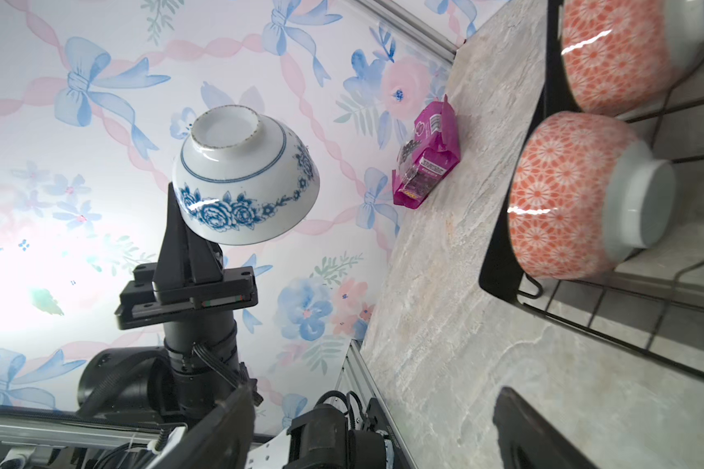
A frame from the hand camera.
**Question:** Is the blue floral bowl located at (245, 172) at a distance of less than 3 inches from the tips of the gripper fingers? (Y/N)
**Answer:** N

**Question:** how far to the dish rack located at (686, 299) from the fingertips
In inches, please. No need to be exact. Reply in plain English.
**Answer:** Distance from the fingertips to the dish rack located at (686, 299): 9 inches.

